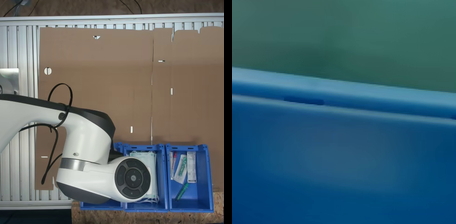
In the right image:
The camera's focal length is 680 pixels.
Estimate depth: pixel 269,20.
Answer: Around 41.4 centimetres.
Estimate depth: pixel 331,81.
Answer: Around 25.9 centimetres.
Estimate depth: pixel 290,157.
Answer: Around 27.6 centimetres.
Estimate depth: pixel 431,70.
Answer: Around 44.1 centimetres.
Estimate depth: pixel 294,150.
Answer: Around 27.2 centimetres.
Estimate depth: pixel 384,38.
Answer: Around 42.2 centimetres.
